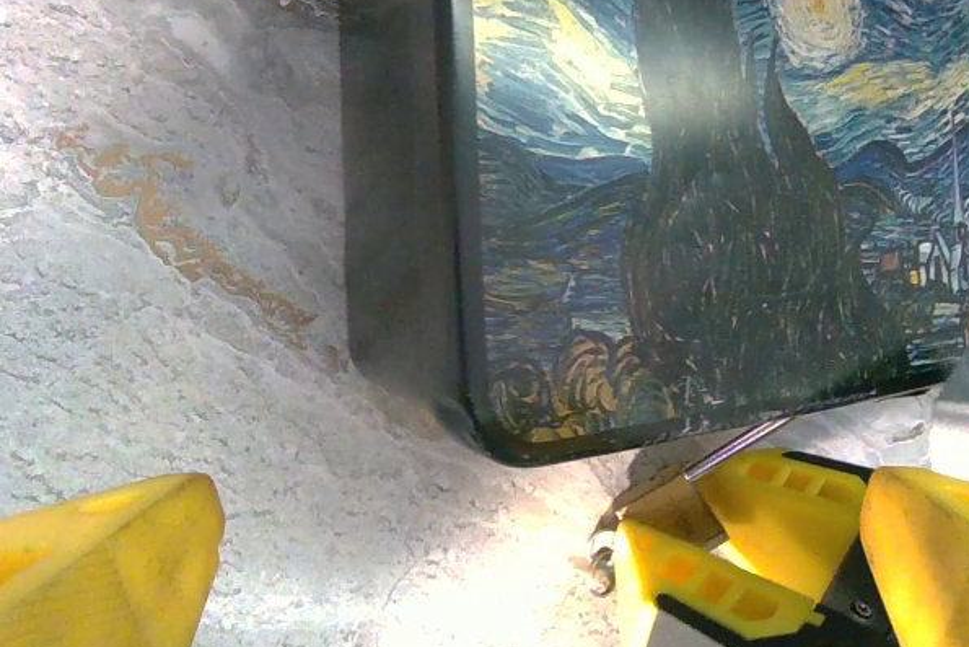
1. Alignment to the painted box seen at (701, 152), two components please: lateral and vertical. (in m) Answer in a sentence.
Relative to where the gripper currently aims, the painted box seen at (701, 152) lies 0.031 meters right and 0.038 meters up.
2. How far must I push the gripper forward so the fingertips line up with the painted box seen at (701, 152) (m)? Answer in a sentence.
Ignoring sideways offset, the painted box seen at (701, 152) is ahead of the fingertips along the tool axis by 0.053 meters.
